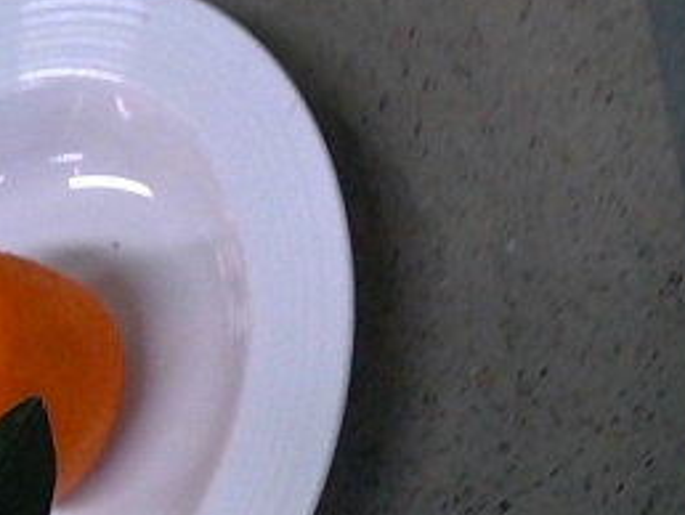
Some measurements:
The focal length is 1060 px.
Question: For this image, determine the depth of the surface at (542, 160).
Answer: 26.6 cm, roughly.

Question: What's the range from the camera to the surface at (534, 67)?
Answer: Roughly 27.5 cm.

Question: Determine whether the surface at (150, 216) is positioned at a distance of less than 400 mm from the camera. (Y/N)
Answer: Y

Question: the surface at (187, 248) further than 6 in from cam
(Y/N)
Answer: Y

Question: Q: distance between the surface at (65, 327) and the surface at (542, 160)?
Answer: Around 12.6 cm, point to point.

